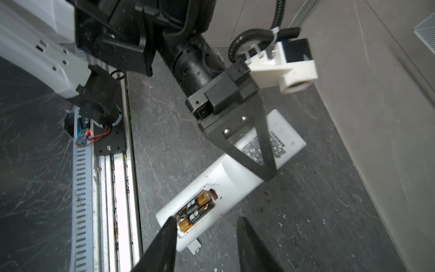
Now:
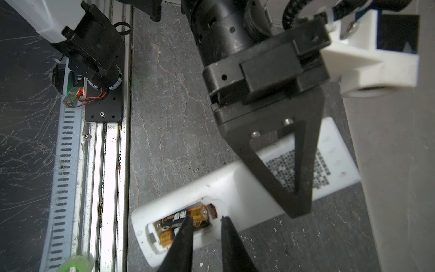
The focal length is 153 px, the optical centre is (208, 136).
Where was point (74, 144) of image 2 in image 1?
[88, 178]
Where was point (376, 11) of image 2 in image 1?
[280, 42]
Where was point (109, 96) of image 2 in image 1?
[113, 131]
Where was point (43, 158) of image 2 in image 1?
[62, 195]
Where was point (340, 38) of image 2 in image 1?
[269, 59]
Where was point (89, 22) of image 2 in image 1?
[94, 77]
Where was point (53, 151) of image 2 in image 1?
[70, 187]
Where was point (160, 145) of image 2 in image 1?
[162, 165]
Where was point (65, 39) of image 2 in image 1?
[78, 93]
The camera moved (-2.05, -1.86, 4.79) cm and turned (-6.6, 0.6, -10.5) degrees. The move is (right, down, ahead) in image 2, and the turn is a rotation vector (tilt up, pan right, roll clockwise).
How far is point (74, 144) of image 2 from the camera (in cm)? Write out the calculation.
Same point in image 1: (88, 178)
Lens distortion: small
With the camera's turn undone = (88, 178) rotated by (6.6, -0.6, 10.5) degrees = (83, 138)
Shift in x = 83 − 74 = 9 px, too small to triangulate
Depth ≈ 31.6 cm
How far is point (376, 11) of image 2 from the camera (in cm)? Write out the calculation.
Same point in image 1: (280, 42)
Lens distortion: small, but non-square pixels can throw off triangulation
Depth ≈ 10.0 cm
